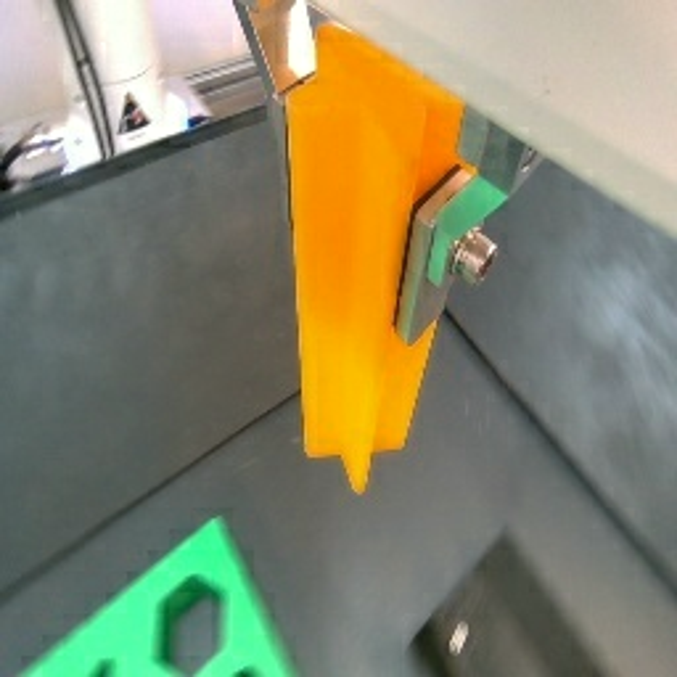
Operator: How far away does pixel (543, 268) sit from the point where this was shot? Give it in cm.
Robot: ~44.8 centimetres
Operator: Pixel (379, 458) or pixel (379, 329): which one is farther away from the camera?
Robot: pixel (379, 458)
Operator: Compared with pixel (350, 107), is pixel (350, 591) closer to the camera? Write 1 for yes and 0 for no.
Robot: 0
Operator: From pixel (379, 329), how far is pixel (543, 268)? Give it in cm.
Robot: ~36.7 centimetres
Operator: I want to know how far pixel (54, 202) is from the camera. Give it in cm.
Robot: ~33.2 centimetres
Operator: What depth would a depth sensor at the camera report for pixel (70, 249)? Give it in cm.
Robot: ~33.9 centimetres
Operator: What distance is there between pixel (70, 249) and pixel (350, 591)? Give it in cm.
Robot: ~32.0 centimetres
